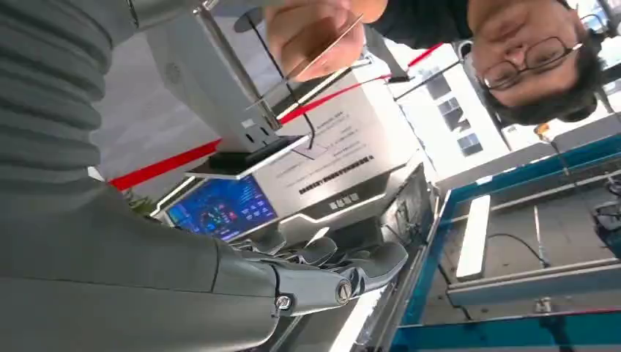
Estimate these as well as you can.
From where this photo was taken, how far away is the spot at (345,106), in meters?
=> About 5.90 metres
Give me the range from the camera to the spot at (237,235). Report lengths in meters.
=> About 8.10 metres
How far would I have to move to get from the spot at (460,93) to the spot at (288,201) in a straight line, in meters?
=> About 4.03 metres
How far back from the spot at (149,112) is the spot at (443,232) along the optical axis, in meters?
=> About 0.64 metres
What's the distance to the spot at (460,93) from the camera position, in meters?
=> About 5.53 metres
